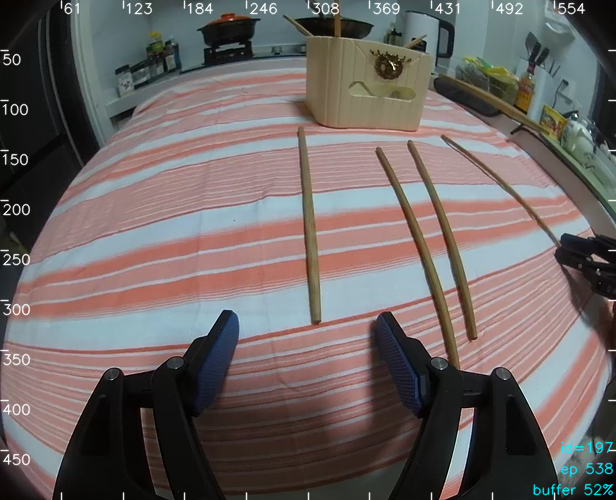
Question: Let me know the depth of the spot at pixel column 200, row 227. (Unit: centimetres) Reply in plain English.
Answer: From the viewpoint of this photo, the spot at pixel column 200, row 227 is 16.2 centimeters away.

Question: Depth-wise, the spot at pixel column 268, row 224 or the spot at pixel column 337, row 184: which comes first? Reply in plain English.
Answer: Of the spot at pixel column 268, row 224 and the spot at pixel column 337, row 184, the shallower in depth is the spot at pixel column 268, row 224.

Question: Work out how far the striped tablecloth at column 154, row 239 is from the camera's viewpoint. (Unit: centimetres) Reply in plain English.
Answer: Measured from the camera, the striped tablecloth at column 154, row 239 is 15.6 centimeters away.

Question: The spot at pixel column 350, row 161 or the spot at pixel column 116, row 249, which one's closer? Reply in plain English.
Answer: Between the spot at pixel column 116, row 249 and the spot at pixel column 350, row 161, the one more in the foreground is the spot at pixel column 116, row 249.

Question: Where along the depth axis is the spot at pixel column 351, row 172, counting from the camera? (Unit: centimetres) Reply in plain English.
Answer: The z-distance from the camera to the spot at pixel column 351, row 172 is 20.6 centimeters.

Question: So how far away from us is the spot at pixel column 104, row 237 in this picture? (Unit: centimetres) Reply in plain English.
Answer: The spot at pixel column 104, row 237 appears at a camera distance of 15.8 centimeters.

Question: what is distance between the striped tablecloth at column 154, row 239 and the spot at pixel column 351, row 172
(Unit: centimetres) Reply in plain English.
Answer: The estimated distance from the spot at pixel column 351, row 172 to the striped tablecloth at column 154, row 239 is 17.7 centimeters.

